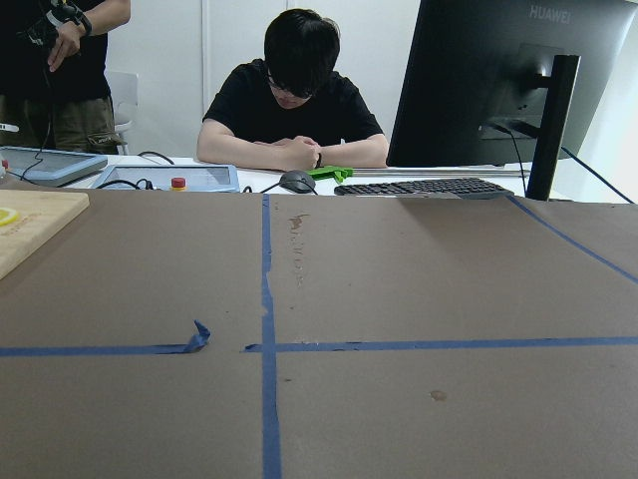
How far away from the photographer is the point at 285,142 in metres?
1.296

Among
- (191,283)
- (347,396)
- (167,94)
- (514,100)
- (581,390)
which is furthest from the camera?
(167,94)

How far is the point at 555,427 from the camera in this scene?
0.290m

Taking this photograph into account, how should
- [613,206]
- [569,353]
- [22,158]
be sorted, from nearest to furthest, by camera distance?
[569,353] → [613,206] → [22,158]

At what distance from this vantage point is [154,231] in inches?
21.46

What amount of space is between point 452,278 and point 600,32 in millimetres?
678

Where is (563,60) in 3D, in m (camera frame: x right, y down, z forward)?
(0.397, -0.289, 0.750)

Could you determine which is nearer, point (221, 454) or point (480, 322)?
point (221, 454)

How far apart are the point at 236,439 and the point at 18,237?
0.338 m

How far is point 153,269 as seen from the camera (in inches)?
17.82

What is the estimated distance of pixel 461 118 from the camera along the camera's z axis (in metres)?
0.794

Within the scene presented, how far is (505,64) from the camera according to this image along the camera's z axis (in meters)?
0.780

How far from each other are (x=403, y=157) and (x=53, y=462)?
66.4 centimetres

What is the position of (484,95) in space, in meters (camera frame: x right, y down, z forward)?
(0.283, -0.245, 0.792)

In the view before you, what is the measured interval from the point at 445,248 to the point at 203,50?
2.174 metres

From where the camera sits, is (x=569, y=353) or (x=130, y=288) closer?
(x=569, y=353)

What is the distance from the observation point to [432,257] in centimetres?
52.6

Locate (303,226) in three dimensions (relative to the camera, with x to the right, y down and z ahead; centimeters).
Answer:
(-2.1, -1.5, 59.4)

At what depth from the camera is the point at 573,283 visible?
1.594 feet

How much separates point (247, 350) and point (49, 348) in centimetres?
14.0

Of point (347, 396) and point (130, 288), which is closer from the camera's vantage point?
point (347, 396)

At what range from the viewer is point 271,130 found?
137.4cm

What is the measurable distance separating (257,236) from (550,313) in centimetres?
32.2
